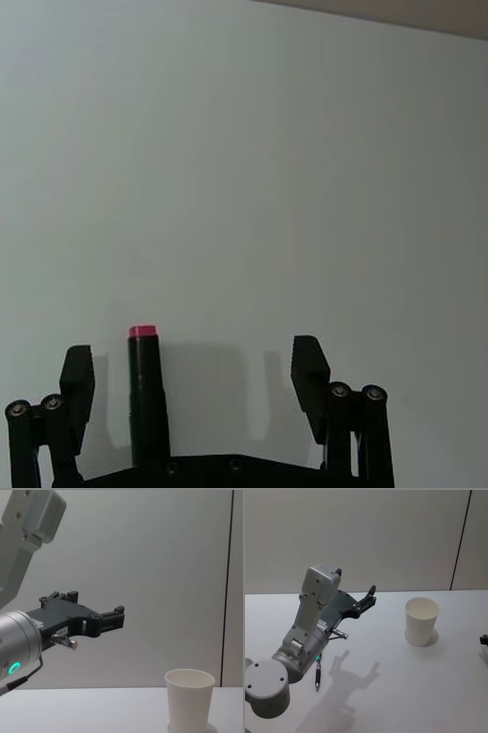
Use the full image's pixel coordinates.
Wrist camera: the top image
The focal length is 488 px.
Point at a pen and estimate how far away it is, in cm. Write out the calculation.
Pixel: (145, 390)
Edges: (130, 396), (164, 395)
Size in pixels = √((164 − 130)² + (396 − 395)²) = 34 px
True size ≈ 1.5 cm
Depth = focal length × true size / size in pixels = 488 × 1.5 / 34 = 21.5 cm
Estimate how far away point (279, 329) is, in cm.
25.6
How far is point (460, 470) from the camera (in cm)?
24.8
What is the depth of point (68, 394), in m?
0.151
